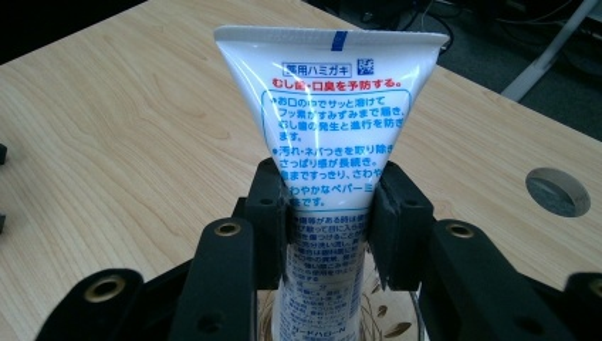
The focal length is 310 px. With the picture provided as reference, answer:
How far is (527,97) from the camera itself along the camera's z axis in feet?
4.038

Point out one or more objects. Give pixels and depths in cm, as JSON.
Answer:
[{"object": "toothpaste tube", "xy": [334, 142], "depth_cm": 8.5}]

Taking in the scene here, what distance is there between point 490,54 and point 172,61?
1.465 meters

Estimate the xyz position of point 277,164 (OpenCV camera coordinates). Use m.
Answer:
(-0.007, -0.002, 0.089)

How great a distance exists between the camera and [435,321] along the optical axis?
68 millimetres

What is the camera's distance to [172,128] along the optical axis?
0.309 m

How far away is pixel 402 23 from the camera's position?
152.0 cm

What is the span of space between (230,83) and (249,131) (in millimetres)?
77

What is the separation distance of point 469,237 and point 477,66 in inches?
60.22

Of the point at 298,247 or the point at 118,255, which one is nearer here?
the point at 298,247

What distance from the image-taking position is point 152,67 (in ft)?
1.195

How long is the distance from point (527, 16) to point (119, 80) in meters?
1.843

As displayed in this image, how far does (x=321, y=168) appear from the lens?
8.6 cm

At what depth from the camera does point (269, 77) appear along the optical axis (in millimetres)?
83

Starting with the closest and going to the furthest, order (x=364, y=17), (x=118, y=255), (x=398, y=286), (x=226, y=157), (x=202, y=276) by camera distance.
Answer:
(x=202, y=276), (x=398, y=286), (x=118, y=255), (x=226, y=157), (x=364, y=17)

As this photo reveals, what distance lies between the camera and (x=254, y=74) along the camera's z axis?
83 millimetres

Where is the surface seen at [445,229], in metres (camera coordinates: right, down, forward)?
(0.034, 0.014, 0.072)
